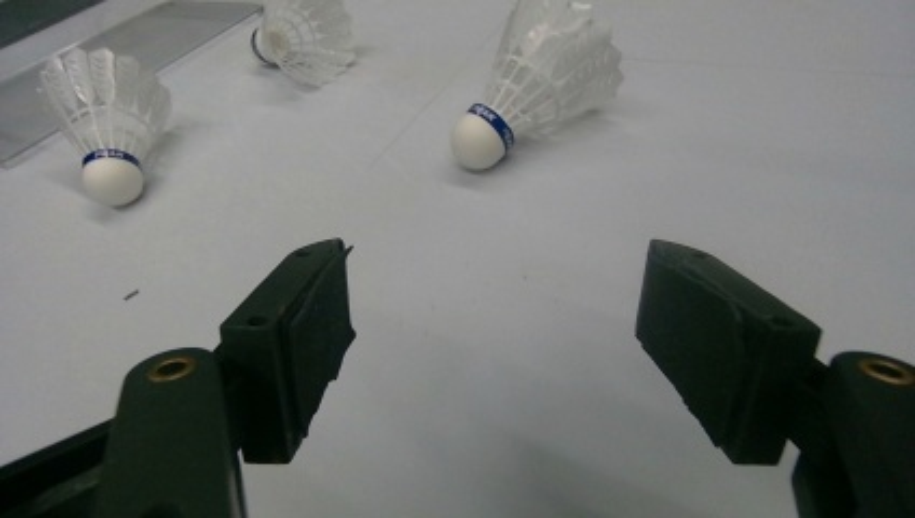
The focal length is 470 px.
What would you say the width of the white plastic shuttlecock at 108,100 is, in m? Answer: 0.057
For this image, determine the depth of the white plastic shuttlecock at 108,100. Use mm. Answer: 243
